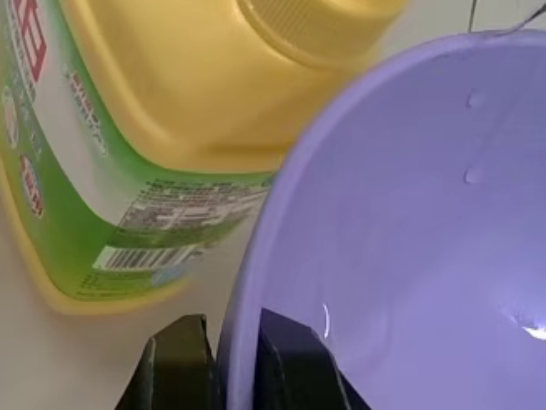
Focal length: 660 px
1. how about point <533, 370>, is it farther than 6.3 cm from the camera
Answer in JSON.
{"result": true}
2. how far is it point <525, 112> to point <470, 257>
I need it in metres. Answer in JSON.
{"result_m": 0.031}
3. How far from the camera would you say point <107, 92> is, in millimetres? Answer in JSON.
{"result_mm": 158}
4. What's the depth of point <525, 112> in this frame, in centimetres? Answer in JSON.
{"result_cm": 13.2}
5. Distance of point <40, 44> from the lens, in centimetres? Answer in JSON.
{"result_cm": 18.9}
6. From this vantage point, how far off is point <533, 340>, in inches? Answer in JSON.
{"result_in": 5.8}
